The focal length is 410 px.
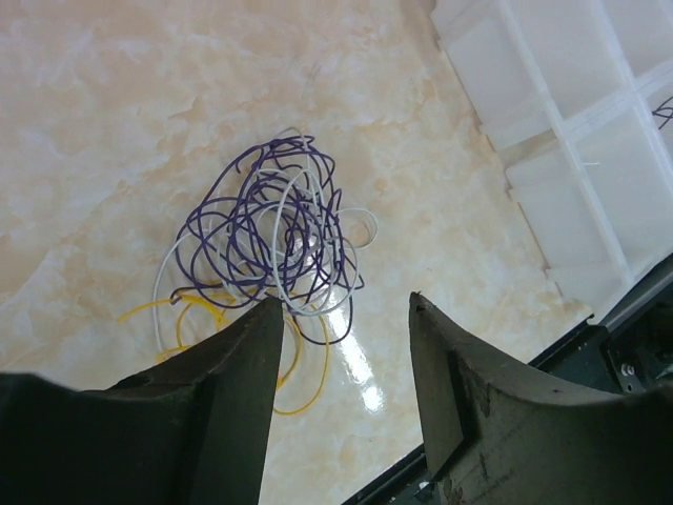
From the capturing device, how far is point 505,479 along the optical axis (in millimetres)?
64

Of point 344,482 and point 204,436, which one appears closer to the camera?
point 204,436

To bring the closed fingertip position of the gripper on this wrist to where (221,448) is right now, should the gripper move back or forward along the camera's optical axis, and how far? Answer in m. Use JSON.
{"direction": "back", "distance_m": 0.071}

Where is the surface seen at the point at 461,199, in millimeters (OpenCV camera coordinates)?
(111, -50, 381)

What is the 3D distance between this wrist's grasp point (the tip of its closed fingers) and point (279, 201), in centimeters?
16.7

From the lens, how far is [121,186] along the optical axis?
26.5 cm

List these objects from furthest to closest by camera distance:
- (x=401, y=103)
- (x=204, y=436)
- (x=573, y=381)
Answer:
(x=573, y=381)
(x=401, y=103)
(x=204, y=436)

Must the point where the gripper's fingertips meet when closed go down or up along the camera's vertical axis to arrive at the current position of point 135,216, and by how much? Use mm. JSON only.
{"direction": "up", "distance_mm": 43}

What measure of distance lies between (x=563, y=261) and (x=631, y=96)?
0.538ft

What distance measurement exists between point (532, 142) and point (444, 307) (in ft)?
0.555

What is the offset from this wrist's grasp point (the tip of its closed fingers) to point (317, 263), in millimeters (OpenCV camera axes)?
(-19, -12, 146)

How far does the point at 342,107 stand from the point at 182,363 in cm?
29.4

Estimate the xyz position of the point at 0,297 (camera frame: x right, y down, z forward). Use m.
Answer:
(-0.196, 0.025, 0.233)

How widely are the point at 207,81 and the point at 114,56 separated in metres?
0.061

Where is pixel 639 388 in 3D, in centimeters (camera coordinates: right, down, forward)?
(32.4, 14.7, 44.2)

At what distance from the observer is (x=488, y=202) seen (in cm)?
39.4

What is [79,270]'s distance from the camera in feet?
0.822

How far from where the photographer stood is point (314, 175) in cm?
32.3

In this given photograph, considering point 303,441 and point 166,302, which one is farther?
point 303,441

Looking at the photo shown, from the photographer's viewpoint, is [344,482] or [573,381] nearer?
[344,482]

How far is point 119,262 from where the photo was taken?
26.0 cm

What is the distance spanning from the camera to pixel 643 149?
388 mm

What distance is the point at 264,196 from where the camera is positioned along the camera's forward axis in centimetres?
30.4

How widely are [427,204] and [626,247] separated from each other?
0.816 feet

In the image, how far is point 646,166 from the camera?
15.43 inches

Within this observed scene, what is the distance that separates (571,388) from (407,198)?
29.8cm

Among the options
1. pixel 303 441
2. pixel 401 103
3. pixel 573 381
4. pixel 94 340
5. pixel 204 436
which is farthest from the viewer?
pixel 573 381
